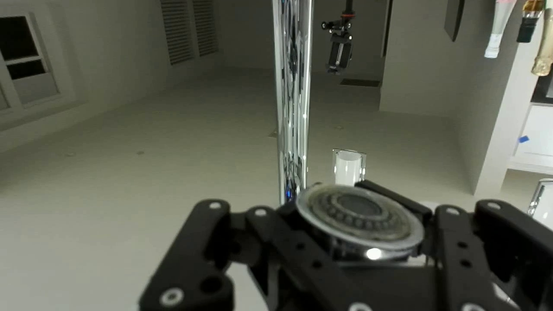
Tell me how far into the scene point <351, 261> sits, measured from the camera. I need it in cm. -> 9.3 centimetres.
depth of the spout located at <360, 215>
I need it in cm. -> About 11.6 centimetres.
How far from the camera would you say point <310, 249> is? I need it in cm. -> 9.6 centimetres or so.
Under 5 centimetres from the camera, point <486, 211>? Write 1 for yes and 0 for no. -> 0
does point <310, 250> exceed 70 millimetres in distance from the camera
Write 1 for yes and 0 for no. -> 1
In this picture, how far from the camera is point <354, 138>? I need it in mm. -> Close to 4181 millimetres.
